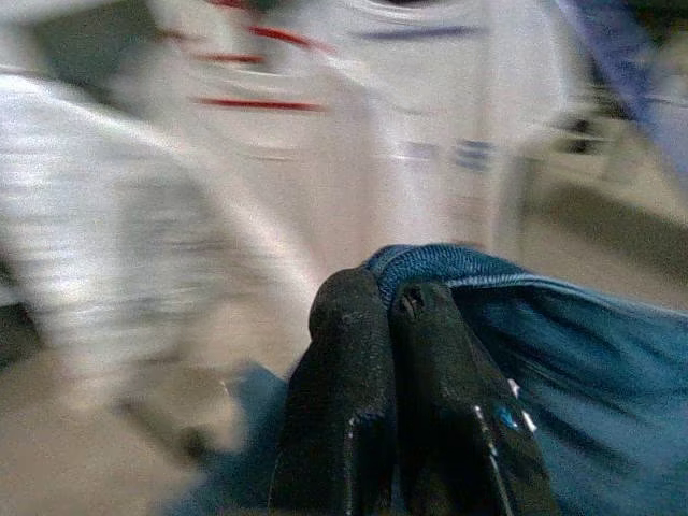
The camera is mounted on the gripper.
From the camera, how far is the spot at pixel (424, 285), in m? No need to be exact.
0.08 metres.
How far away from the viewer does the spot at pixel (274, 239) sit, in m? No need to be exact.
0.42 metres.
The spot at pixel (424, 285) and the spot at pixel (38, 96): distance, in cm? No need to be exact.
33 centimetres.
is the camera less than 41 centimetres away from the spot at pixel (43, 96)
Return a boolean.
True
